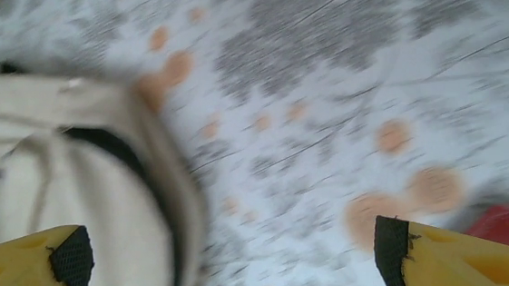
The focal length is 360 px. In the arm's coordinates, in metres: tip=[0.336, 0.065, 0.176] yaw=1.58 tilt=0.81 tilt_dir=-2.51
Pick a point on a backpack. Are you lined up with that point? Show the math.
Backpack: at (41, 152)
Where the gripper would land if lowered straight down: (363, 198)
Offset right in the image ≈ -0.259 m
Offset up in the image ≈ 0.039 m
Image right, in the arm's axes = (cos(yaw), sin(yaw)) = (cos(1.58), sin(1.58)) = (-0.009, 1.000)
Image up, in the arm's axes = (-sin(yaw), cos(yaw)) = (-1.000, -0.009)
Move = offset right * image right + offset up * image up = -0.259 * (-0.009, 1.000) + 0.039 * (-1.000, -0.009) = (-0.037, -0.259) m
Target = tip + move = (0.336, 0.065) + (-0.037, -0.259) = (0.299, -0.194) m
Distance to move = sqrt((-0.037)^2 + (-0.259)^2) = 0.262 m
Lined up (within 0.02 m)? 0.262 >= 0.02, so no
